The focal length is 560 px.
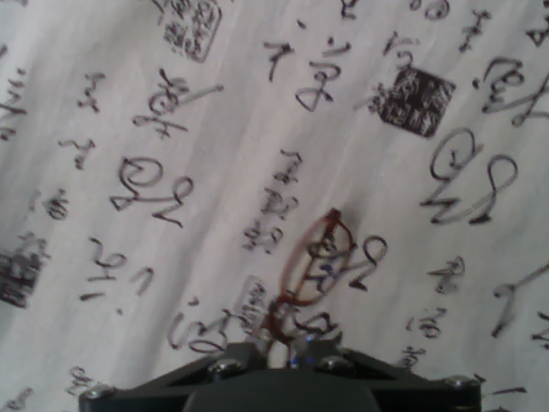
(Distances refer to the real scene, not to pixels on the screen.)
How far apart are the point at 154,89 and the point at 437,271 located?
17.3cm

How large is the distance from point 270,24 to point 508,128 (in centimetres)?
13.0

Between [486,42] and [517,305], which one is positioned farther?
[517,305]

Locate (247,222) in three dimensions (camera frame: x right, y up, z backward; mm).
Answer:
(-14, -9, -291)

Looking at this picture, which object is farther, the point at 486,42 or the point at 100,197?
the point at 100,197

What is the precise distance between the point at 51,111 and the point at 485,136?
0.720 ft

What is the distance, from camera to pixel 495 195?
282 mm

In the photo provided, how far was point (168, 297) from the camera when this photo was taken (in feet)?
0.98

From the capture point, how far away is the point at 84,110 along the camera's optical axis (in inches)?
11.21

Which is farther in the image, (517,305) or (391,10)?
(517,305)

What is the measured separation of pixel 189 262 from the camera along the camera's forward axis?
11.65 inches

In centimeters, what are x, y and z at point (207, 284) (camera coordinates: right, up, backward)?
(-3.5, -4.2, -29.8)

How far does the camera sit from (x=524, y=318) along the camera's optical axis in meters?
0.29

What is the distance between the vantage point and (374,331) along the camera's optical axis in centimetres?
29.8

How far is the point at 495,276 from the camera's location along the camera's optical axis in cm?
28.9

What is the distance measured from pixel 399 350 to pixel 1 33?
26.0 cm

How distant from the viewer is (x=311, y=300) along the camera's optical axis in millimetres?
297

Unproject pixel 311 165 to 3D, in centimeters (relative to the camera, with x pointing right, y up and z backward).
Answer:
(1.9, 2.1, -28.4)

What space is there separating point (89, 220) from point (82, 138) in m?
0.04

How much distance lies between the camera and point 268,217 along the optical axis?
0.952 feet

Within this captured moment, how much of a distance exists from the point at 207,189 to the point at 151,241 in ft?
0.14
